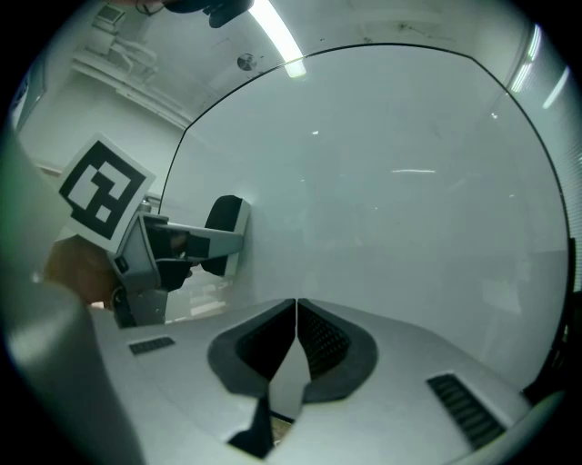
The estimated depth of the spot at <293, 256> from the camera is 0.155 metres.
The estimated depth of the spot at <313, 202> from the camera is 0.154 metres.
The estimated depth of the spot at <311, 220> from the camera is 0.152 metres.
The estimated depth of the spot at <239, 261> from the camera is 0.185 metres.
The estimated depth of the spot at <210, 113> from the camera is 0.369 metres.
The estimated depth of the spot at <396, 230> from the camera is 0.115 metres.
